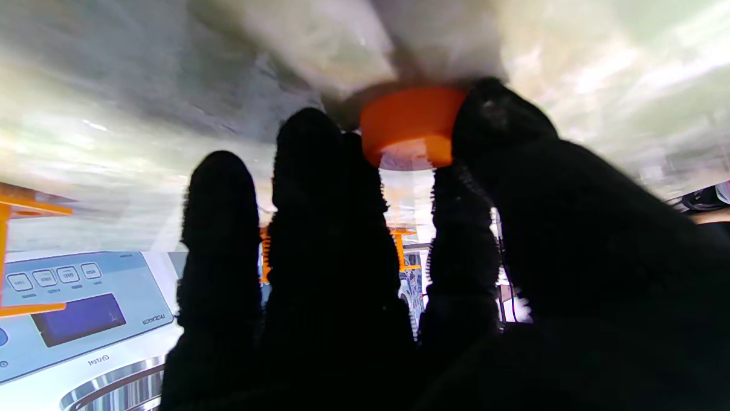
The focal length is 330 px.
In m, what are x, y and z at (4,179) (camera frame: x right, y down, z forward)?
(-0.146, -0.010, 0.131)

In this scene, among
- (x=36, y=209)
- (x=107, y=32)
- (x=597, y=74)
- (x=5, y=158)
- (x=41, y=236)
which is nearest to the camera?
(x=107, y=32)

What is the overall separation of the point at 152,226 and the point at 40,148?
196 millimetres

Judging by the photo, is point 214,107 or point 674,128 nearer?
point 214,107

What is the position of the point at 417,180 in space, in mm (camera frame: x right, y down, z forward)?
(30, -14, 188)

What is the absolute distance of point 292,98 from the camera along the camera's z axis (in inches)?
3.39

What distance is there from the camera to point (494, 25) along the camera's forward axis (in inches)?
2.44

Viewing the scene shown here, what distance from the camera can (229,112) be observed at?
0.293 ft

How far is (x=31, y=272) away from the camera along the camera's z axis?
1.652 feet

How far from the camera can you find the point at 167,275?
2.451 ft

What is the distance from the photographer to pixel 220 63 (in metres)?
0.07

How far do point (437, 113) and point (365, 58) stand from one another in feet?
0.09

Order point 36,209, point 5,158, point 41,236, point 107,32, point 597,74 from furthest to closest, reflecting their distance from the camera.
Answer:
1. point 41,236
2. point 36,209
3. point 5,158
4. point 597,74
5. point 107,32

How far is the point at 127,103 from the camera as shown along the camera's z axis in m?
0.08

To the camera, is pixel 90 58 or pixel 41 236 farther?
pixel 41 236

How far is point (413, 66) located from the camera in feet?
0.24

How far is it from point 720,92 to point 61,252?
0.78 m

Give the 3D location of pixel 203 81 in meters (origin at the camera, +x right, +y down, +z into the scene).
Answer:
(-0.036, -0.028, 0.074)

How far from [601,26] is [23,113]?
13.5 cm

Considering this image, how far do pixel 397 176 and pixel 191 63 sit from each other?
0.12 m

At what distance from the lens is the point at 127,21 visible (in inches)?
2.15

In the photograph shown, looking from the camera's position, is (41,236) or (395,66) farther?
(41,236)

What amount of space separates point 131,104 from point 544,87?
106 mm
